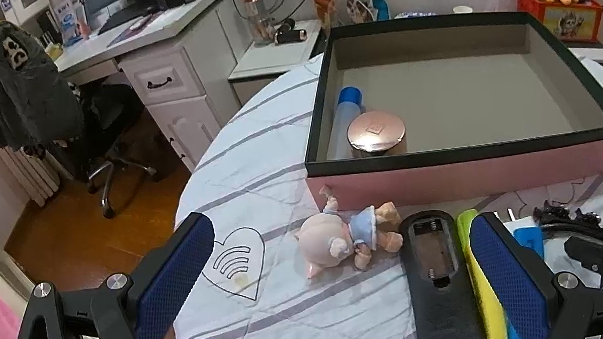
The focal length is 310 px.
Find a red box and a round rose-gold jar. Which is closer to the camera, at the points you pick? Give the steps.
Red box: pixel (566, 16), depth ≈ 86.4 cm
Round rose-gold jar: pixel (376, 133), depth ≈ 23.8 cm
Compare the depths: 23.8 < 86.4
Closer: round rose-gold jar
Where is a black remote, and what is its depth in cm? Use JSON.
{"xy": [442, 308], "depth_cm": 16.7}
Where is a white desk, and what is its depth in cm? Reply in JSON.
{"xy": [161, 56], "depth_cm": 82.9}
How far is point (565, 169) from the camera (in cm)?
21.2
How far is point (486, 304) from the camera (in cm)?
15.6
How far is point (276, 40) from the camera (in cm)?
115.1
